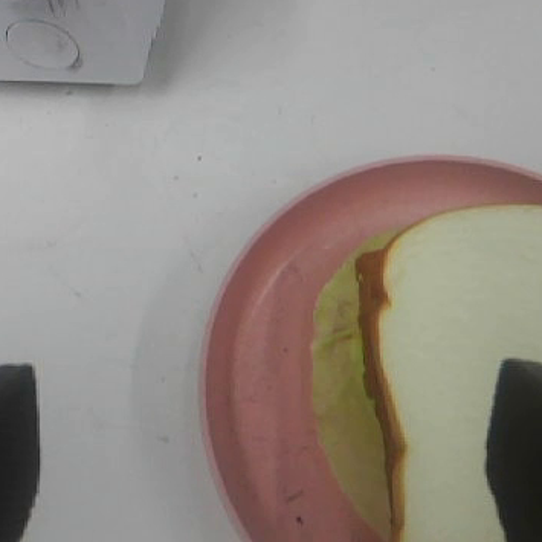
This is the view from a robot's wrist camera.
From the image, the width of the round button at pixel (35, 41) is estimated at 35 mm.
